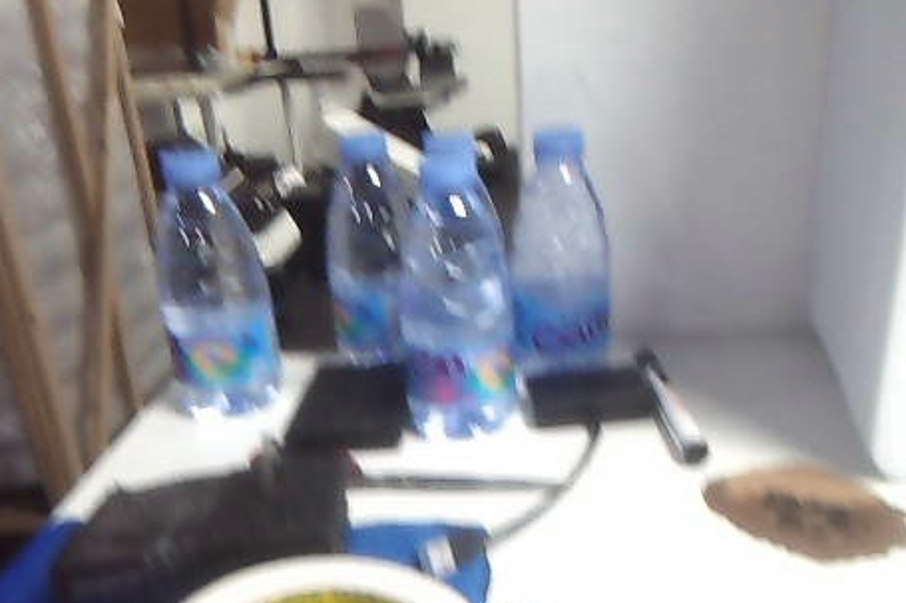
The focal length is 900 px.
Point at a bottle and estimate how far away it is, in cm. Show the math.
Location: (212, 285)
Edges: (186, 147), (236, 413)
Apparent span = √((236 − 186)² + (413 − 147)²) = 271 px
True span ≈ 16.6 cm
Distance = focal length × true span / apparent span = 900 × 16.6 / 271 = 55.1 cm
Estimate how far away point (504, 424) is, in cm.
54.6
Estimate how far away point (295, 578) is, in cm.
34.5
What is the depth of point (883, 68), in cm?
44.8
